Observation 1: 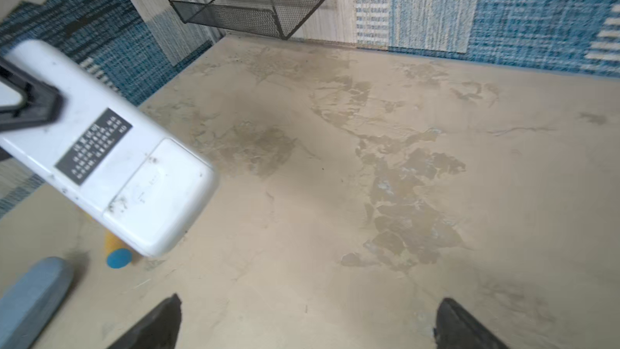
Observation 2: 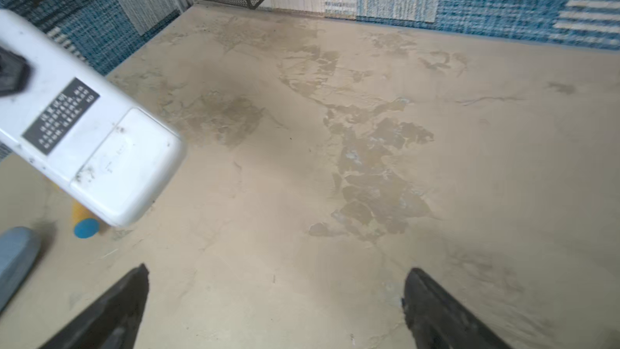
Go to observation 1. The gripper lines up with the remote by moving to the left.
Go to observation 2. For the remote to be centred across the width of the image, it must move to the right.
